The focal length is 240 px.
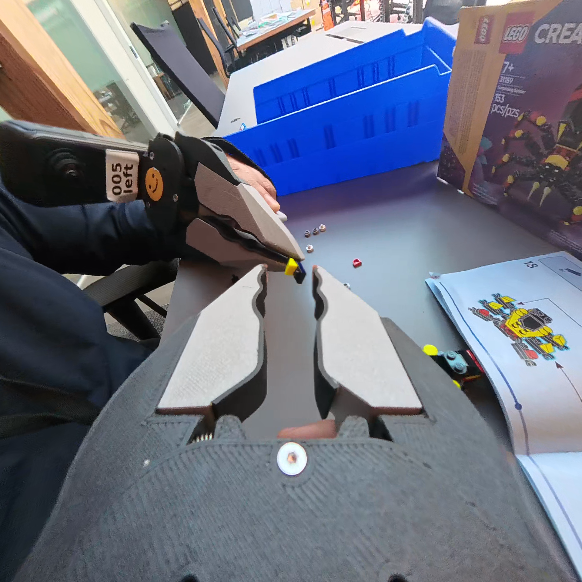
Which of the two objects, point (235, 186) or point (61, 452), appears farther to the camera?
point (61, 452)

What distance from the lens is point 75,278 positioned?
157.1cm

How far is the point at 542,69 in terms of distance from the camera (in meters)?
0.157

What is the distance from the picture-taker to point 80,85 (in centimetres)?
77.0

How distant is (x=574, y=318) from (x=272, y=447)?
20.3 cm

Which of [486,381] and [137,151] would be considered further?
[137,151]

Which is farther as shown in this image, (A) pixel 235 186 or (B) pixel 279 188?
(B) pixel 279 188

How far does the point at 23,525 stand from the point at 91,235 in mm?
307

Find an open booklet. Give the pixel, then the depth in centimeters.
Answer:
(503,346), 14.9 centimeters

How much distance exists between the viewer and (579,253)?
18.1cm

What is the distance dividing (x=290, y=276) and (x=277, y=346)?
0.271 feet

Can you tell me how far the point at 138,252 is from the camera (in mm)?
372

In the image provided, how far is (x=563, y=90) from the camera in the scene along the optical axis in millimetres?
151

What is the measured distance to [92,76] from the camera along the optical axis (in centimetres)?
325.7

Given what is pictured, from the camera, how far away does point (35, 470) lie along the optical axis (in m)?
0.205

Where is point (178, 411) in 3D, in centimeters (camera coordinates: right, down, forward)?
(-2.9, 3.1, 6.3)

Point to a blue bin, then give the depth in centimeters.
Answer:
(346, 132), 29.2 centimeters

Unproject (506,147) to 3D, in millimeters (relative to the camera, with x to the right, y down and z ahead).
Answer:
(175, -117, 198)

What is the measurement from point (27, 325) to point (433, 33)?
0.583m
